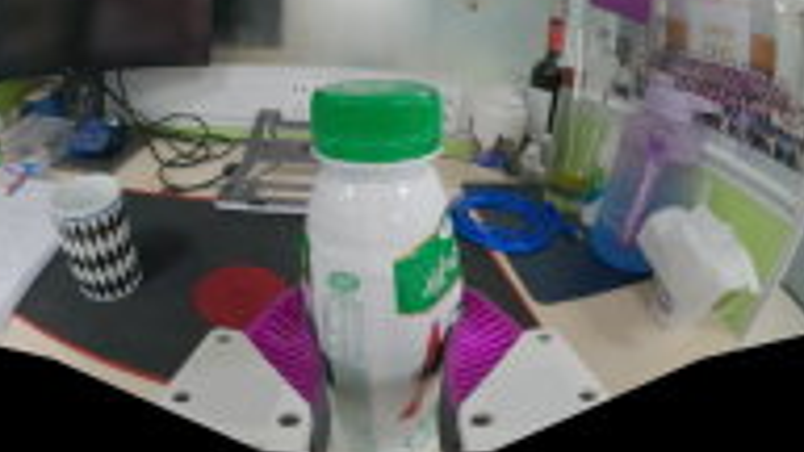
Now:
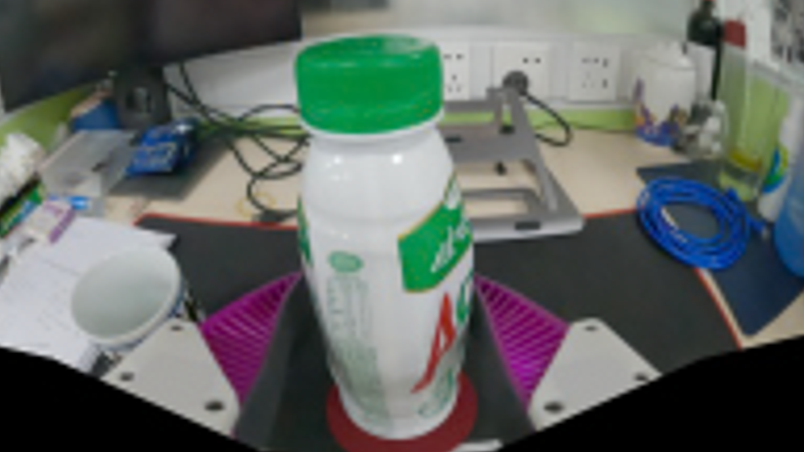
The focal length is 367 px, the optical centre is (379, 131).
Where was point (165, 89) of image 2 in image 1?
[103, 91]
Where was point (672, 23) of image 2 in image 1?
[522, 71]
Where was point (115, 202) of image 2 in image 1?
[57, 173]
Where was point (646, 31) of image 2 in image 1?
[495, 78]
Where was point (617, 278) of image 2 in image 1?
hidden
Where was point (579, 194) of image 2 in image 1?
hidden
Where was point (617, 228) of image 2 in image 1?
hidden
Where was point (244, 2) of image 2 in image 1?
[173, 29]
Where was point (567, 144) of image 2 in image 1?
hidden
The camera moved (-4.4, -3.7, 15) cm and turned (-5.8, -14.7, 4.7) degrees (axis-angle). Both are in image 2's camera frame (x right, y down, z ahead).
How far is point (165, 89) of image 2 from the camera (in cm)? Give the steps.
Same point in image 1: (103, 91)
Lens distortion: too large to triangulate
Estimated depth ≈ 50.6 cm
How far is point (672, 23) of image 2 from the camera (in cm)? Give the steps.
Same point in image 1: (522, 71)
Lens distortion: too large to triangulate
Estimated depth ≈ 43.6 cm
